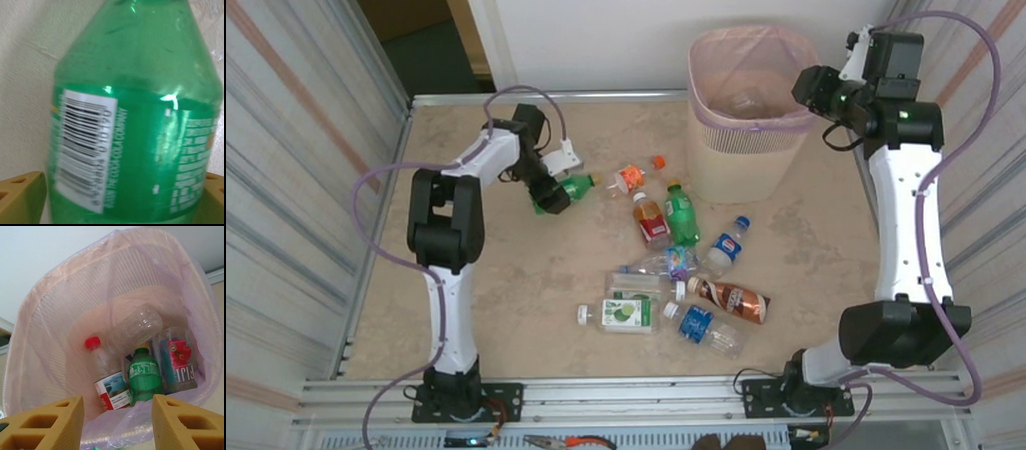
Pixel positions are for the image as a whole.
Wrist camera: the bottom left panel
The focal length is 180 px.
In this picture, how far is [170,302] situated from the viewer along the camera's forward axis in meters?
0.329

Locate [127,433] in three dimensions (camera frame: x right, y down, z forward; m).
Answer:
(0.012, 0.072, 0.139)

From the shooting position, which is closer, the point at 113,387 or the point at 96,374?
the point at 113,387

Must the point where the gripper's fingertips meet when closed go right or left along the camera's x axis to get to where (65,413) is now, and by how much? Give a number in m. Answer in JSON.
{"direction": "left", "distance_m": 0.022}

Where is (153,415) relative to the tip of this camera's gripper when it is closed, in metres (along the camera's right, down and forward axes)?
(0.017, 0.005, -0.003)

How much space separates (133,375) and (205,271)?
423 mm

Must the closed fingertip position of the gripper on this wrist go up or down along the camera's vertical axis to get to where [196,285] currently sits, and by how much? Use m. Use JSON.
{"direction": "up", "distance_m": 0.082}

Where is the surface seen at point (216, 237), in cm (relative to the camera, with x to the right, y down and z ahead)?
(27.1, -26.0, 46.3)

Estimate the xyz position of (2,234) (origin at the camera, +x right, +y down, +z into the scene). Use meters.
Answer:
(-0.264, -0.248, 0.443)

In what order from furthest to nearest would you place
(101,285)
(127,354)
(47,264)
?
(47,264) → (127,354) → (101,285)

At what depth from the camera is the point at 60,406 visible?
0.079 meters

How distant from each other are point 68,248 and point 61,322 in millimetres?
249

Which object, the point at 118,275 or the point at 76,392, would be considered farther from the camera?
the point at 76,392

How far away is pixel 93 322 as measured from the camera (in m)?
0.386

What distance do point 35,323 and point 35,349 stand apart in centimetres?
4.2

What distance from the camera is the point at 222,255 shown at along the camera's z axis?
51.0 cm

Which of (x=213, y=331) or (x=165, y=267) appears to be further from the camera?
(x=165, y=267)

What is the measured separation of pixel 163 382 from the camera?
35.5cm

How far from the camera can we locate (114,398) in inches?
13.44

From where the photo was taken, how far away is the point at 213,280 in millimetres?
489

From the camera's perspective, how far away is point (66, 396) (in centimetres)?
30.4

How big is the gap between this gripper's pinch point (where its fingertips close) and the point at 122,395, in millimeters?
262

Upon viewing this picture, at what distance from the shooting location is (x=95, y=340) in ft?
1.295

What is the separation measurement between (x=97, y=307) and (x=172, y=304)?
0.466ft

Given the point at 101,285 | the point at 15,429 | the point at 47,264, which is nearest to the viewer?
the point at 15,429

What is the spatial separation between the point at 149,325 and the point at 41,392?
21.3 centimetres

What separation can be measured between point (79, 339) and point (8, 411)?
0.200 meters
